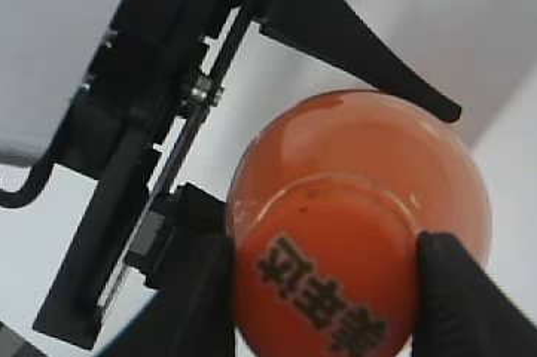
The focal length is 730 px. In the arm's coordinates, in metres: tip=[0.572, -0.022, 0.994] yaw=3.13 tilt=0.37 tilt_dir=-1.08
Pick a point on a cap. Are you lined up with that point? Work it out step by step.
Cap: pixel (323, 299)
Spot straight below the gripper: (328, 292)
Gap right in the picture ≈ 0.001 m
Gap up in the picture ≈ 0.002 m
Picture right, in the arm's axes = (cos(yaw), sin(yaw)) = (cos(3.13), sin(3.13)) = (-1.000, 0.012)
Picture up, in the arm's axes = (-sin(yaw), cos(yaw)) = (-0.012, -1.000)
Move = gap right · picture right + gap up · picture up = 0.001 · (-1.000, 0.012) + 0.002 · (-0.012, -1.000) = (-0.001, -0.002) m
Goal = tip + move = (0.572, -0.022) + (-0.001, -0.002) = (0.571, -0.024) m
Length of the move = √((-0.001)² + (-0.002)²) = 0.002 m
Lined up (within 0.02 m)? 0.002 < 0.02, so yes
